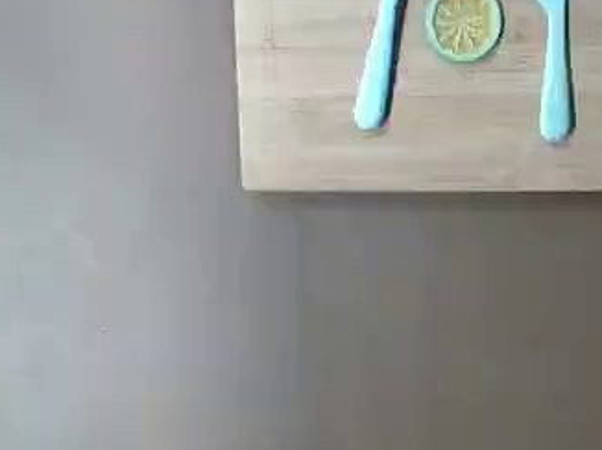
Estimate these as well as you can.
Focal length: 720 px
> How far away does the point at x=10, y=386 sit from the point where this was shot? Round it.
66 cm.
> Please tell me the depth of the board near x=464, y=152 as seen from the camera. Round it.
54 cm.
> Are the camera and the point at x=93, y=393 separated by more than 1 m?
Nope.
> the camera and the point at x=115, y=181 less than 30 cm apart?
Nope.
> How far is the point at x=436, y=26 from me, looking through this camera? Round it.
52 cm.
